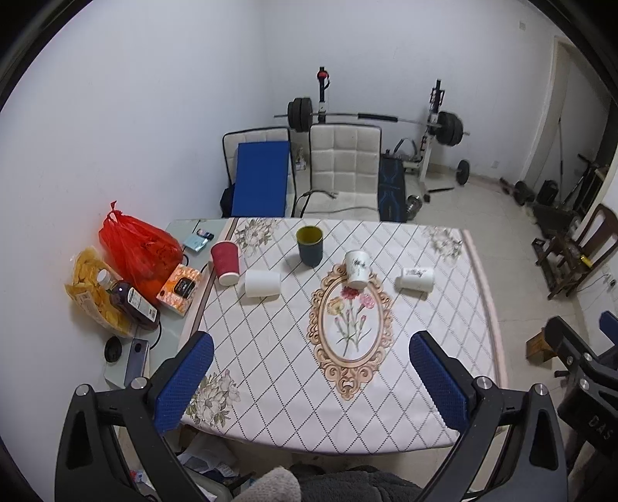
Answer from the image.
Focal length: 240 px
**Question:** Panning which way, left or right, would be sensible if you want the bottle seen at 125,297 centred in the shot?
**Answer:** Left

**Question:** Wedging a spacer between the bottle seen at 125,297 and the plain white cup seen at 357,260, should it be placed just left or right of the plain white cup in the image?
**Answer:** Left

